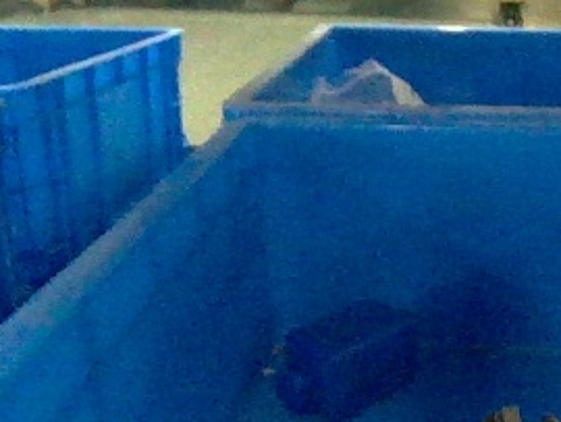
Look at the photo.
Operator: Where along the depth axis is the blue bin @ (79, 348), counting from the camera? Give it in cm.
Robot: approximately 29.1 cm
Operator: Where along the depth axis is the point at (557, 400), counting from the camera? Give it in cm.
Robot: approximately 49.0 cm
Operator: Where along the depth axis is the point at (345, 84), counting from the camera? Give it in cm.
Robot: approximately 81.2 cm
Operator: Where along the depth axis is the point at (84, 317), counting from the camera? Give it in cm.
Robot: approximately 29.6 cm
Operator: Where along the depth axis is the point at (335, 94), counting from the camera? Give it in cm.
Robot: approximately 81.2 cm
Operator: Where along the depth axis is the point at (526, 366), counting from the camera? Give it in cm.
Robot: approximately 52.8 cm
